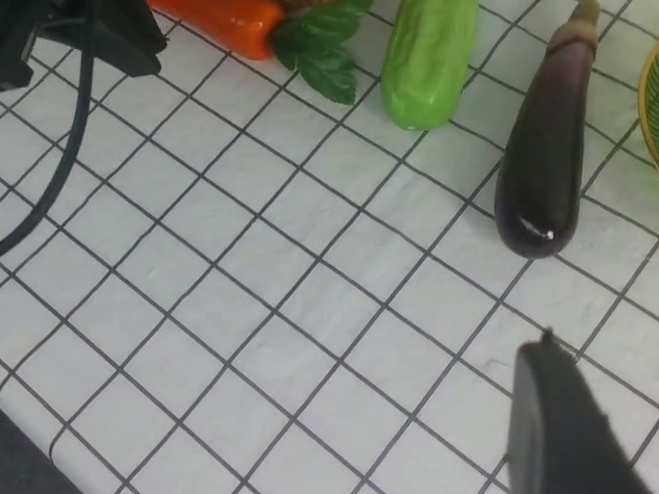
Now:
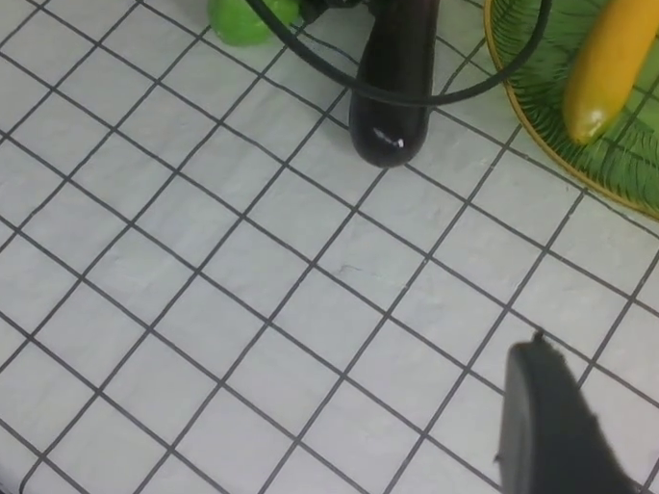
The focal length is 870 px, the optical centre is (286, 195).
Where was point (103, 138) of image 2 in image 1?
[247, 224]
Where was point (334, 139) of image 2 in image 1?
[477, 227]
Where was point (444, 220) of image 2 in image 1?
[596, 314]
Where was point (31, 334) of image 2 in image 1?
[180, 419]
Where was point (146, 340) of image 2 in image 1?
[290, 430]
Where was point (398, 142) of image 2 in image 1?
[547, 233]
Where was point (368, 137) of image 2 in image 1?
[515, 226]
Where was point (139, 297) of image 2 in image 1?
[282, 385]
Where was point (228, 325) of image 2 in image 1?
[371, 419]
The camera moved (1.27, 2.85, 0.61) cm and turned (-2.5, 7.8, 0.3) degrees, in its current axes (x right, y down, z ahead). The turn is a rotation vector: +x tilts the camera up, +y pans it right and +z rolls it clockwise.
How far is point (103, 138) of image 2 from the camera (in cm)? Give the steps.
In image 1: (247, 224)
Lens distortion: small
Corrected for the turn = (247, 224) rotated by (2.5, -7.8, -0.3) degrees = (127, 187)
Disparity in y = 187 - 138 = 49 px
Pixels from centre = 187 - 195 = -8 px
Depth = (focal length · move down - pixels from centre · move ahead) / disparity = (870 · 2.85 - (-8) · 0.61) / 49 = (2479.5 - (-4.88)) / 49 = 2484.38 / 49 = 50.7 cm
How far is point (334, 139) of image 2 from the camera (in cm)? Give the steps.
In image 1: (477, 227)
Lens distortion: small
Corrected for the turn = (477, 227) rotated by (2.5, -7.8, -0.3) degrees = (356, 188)
Disparity in y = 188 - 139 = 49 px
Pixels from centre = 188 - 195 = -7 px
Depth = (focal length · move down - pixels from centre · move ahead) / disparity = (870 · 2.85 - (-7) · 0.61) / 49 = (2479.5 - (-4.27)) / 49 = 2483.77 / 49 = 50.7 cm
